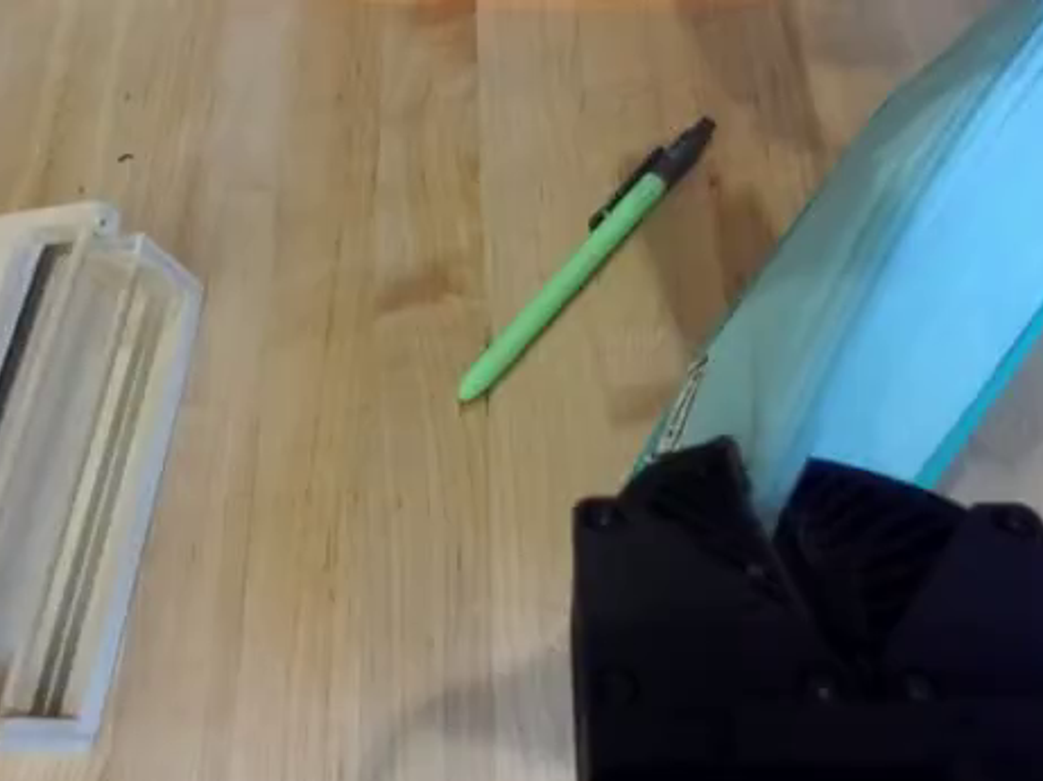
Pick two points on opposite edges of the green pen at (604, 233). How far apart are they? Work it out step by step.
True span ≈ 14.7 cm
Opposite edges: (459, 393), (709, 118)
Apparent span = √((709 − 459)² + (393 − 118)²) = 372 px
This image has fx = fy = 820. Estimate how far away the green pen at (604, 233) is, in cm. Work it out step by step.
Depth = focal length × true span ÷ apparent span = 820 × 14.7 ÷ 372 = 32.4 cm
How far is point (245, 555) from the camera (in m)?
0.304
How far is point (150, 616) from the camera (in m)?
0.303
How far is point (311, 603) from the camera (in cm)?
29.2
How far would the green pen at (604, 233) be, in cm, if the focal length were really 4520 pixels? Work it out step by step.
Depth = focal length × true span ÷ apparent span = 4520 × 14.7 ÷ 372 = 178.6 cm
